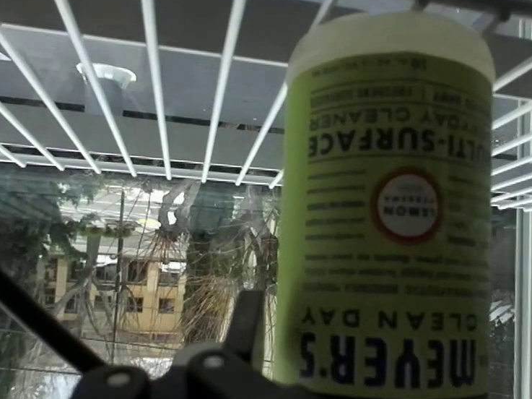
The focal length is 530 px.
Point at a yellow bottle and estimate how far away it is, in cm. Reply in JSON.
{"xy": [393, 207], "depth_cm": 14.3}
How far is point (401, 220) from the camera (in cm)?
14.3
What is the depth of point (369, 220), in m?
0.14
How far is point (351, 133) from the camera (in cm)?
14.9
